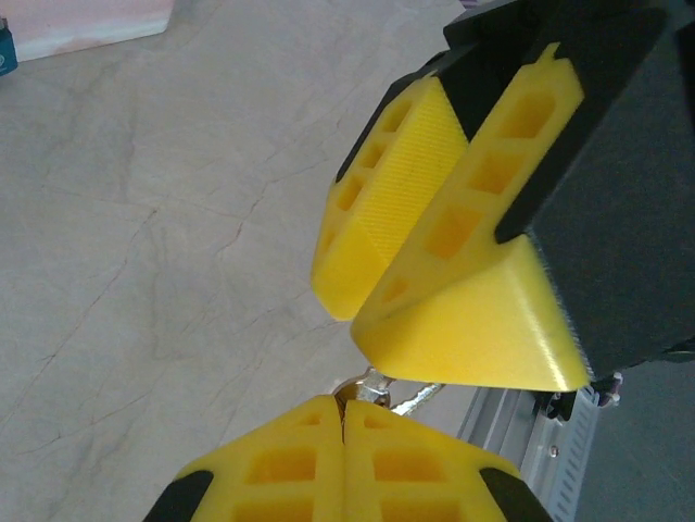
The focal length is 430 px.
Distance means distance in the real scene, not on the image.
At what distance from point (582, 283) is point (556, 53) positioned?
4.0cm

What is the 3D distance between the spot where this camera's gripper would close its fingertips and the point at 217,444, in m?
0.182

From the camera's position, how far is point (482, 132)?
0.078 m

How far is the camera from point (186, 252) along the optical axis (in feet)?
0.866

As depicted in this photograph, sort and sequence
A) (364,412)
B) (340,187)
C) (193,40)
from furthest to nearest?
(193,40) → (340,187) → (364,412)

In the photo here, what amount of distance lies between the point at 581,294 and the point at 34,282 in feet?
0.813

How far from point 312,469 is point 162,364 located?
19.6 cm

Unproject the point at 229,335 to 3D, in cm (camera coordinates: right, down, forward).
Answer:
(-6.9, 4.5, 26.5)

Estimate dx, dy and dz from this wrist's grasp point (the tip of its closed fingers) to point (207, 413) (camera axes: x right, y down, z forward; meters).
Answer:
(-0.078, 0.052, 0.153)

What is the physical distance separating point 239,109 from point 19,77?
130mm

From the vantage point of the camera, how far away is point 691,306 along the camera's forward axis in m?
0.073

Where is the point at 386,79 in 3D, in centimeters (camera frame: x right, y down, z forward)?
(4.3, -17.7, 41.2)

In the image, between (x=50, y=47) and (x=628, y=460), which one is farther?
(x=628, y=460)

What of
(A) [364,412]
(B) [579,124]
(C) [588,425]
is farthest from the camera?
(C) [588,425]

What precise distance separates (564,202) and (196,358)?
23.4 cm

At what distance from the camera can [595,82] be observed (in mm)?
62

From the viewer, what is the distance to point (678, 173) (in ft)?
0.208

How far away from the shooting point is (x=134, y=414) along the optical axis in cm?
22.6

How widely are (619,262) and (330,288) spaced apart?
6.2 centimetres

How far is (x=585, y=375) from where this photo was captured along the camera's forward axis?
0.070 m

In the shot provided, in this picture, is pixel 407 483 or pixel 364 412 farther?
pixel 364 412

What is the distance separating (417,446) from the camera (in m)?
0.071

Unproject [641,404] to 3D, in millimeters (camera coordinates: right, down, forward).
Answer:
(365, 172, 513)

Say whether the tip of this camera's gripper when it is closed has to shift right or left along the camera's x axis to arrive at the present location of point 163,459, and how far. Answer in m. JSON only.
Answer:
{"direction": "left", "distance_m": 0.097}

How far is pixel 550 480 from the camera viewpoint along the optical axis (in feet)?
1.276

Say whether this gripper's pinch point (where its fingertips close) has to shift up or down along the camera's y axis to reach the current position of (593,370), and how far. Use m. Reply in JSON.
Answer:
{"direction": "up", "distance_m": 0.017}

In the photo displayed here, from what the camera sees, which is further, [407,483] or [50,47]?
[50,47]
